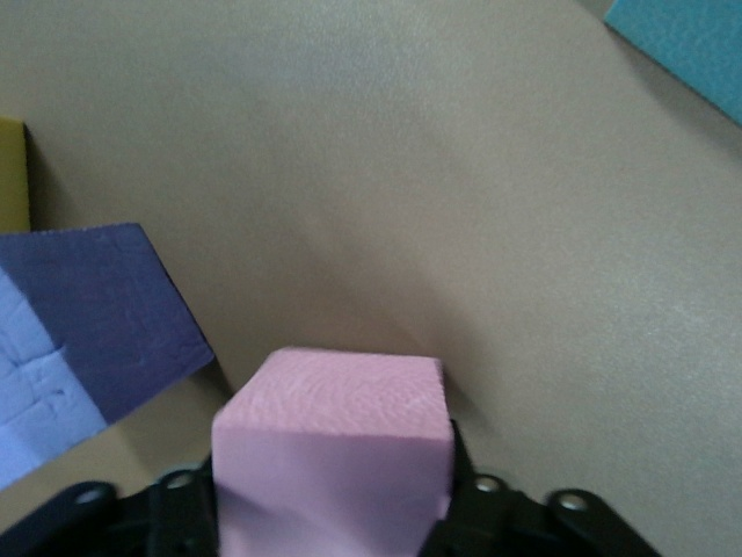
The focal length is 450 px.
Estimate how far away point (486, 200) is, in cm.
15.0
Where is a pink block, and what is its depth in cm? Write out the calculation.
Location: (333, 446)
Edge pixels: (213, 452), (452, 452)
Size in the image = 452 - 213 = 239 px
True size ≈ 6.0 cm
Depth = focal length · true size / size in the image = 450 · 6.0 / 239 = 11.3 cm
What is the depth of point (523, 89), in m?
0.142
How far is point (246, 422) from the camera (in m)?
0.112
